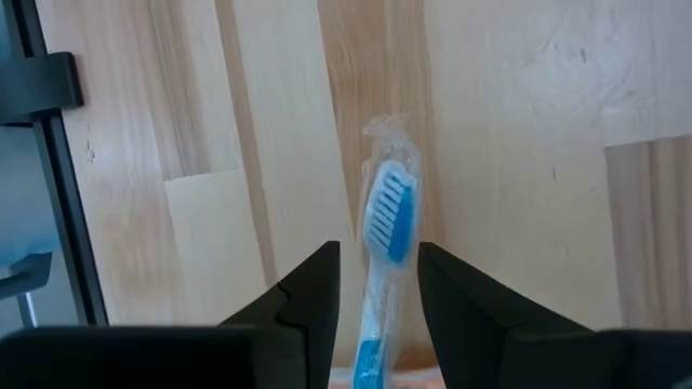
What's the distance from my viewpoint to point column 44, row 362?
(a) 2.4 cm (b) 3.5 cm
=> b
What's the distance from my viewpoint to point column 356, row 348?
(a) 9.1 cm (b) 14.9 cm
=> b
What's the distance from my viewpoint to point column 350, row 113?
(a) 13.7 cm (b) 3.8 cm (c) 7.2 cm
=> a
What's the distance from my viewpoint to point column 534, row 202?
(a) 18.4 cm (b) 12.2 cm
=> b
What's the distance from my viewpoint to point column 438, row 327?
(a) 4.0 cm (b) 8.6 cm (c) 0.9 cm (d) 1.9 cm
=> b
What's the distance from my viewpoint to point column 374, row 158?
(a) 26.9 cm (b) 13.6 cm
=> b
